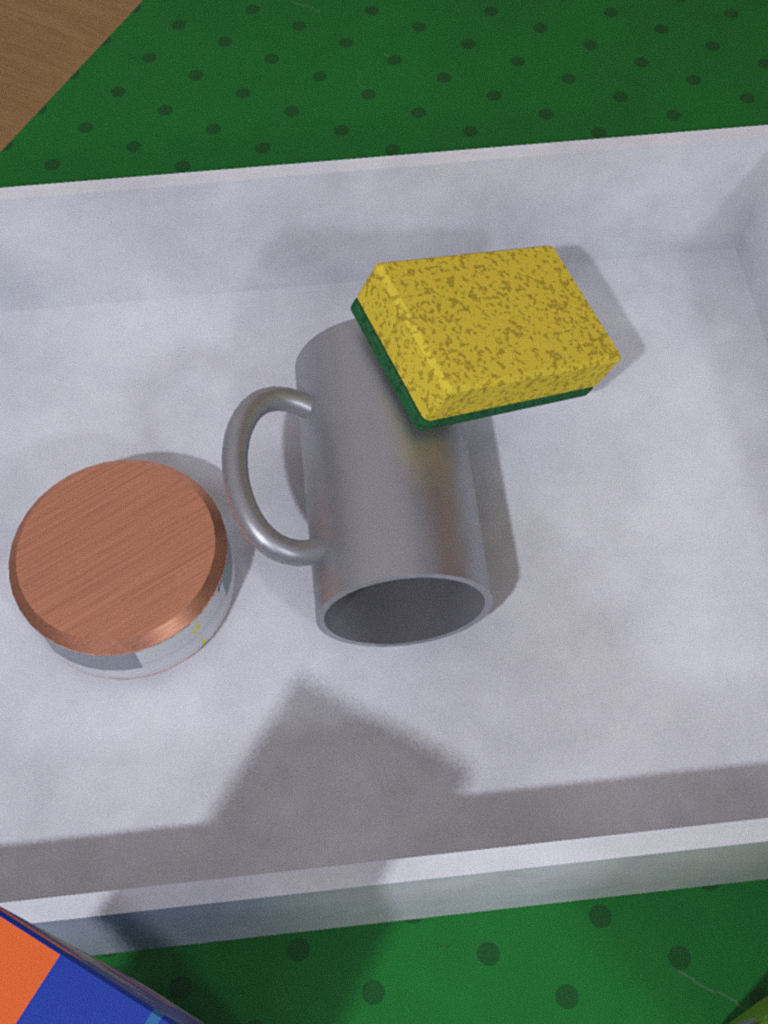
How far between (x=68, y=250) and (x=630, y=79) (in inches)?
12.56

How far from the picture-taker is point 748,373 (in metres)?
0.517

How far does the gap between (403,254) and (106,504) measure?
188 mm

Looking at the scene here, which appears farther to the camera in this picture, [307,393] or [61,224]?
[61,224]

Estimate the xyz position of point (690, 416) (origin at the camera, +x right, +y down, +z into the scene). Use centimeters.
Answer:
(13.8, -4.3, 50.6)

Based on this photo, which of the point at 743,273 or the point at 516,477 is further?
the point at 743,273

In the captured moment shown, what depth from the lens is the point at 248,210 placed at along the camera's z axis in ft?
1.622

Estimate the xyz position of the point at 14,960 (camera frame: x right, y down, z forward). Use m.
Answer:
(-0.071, 0.086, 0.217)

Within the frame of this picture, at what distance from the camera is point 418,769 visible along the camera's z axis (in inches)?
16.94

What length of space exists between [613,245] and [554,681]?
0.221m

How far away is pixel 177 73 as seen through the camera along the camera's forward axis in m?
0.617

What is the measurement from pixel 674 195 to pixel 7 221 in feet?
0.974

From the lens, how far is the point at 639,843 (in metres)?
0.346

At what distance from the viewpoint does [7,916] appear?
22.1 centimetres

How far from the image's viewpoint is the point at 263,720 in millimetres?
440

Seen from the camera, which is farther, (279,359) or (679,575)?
(279,359)

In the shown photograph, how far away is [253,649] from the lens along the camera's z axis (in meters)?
0.454
